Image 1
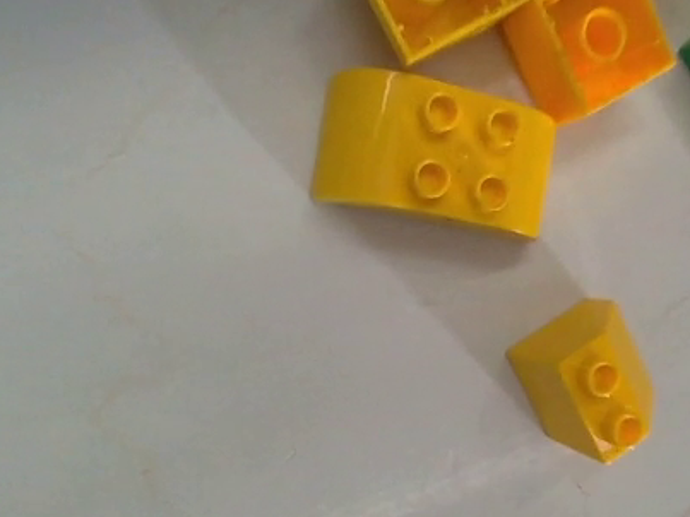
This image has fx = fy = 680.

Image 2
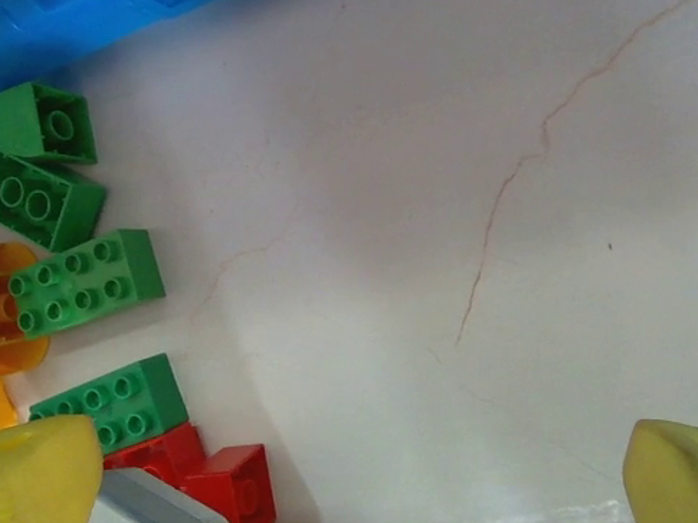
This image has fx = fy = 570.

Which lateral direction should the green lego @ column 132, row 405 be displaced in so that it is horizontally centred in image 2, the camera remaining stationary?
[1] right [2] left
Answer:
1
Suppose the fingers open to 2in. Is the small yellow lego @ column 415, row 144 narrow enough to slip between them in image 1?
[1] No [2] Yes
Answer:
2
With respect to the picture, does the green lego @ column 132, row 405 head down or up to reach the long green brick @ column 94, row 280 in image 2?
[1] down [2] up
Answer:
2
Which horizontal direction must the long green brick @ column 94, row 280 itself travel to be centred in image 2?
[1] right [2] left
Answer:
1
